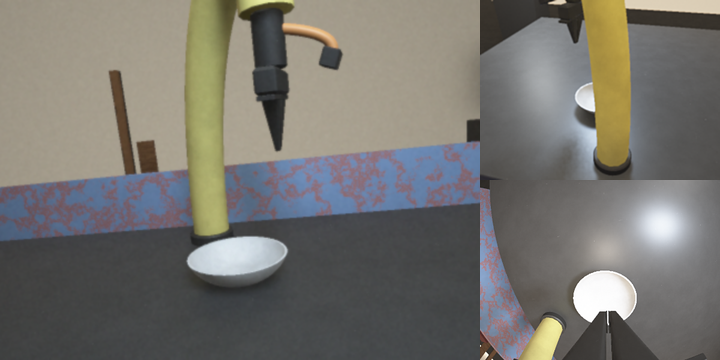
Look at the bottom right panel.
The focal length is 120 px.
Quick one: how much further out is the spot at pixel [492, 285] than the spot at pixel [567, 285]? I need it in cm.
9.2
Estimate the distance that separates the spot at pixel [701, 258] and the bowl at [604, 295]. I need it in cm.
30.8
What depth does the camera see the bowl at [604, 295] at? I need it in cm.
31.9
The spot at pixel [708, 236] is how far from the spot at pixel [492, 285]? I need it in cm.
85.1
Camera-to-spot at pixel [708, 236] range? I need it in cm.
25.5
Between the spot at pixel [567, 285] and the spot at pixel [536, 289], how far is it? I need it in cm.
10.6
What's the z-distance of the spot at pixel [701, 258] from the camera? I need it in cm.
27.5
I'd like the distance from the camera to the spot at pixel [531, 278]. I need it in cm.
32.2
